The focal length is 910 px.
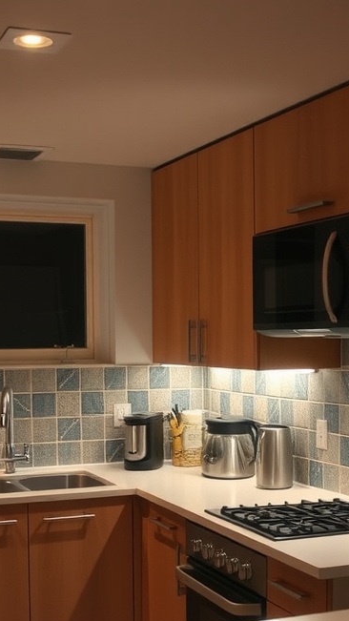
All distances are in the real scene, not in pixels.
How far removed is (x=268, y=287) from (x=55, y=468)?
58.1 inches

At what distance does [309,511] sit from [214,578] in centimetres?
39

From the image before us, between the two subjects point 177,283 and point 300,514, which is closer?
point 300,514

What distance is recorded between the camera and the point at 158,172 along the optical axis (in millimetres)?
4246

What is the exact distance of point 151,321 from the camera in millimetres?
4355

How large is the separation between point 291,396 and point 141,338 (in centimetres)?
91

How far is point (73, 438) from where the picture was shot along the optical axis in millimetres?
4176

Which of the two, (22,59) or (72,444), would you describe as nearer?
(22,59)

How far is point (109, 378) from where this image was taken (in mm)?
4263

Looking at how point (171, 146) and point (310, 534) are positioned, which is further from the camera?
point (171, 146)

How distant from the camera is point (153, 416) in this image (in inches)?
163

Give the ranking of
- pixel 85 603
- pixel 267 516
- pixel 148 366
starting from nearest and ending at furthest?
1. pixel 267 516
2. pixel 85 603
3. pixel 148 366

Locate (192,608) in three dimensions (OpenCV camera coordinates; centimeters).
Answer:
(6, 106, 321)

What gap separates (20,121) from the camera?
3.37 metres

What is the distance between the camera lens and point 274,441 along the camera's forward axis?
11.6 ft

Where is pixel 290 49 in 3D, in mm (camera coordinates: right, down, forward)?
(316, -712, 2552)

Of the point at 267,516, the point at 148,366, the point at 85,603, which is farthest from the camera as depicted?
the point at 148,366

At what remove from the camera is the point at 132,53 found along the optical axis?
2575mm

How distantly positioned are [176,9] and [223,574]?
1791 mm

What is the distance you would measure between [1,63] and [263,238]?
1.11m

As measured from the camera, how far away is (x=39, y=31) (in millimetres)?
2367

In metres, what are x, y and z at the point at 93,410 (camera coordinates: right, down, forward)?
(-0.38, 0.47, 4.22)

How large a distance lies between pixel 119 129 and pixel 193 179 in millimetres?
508
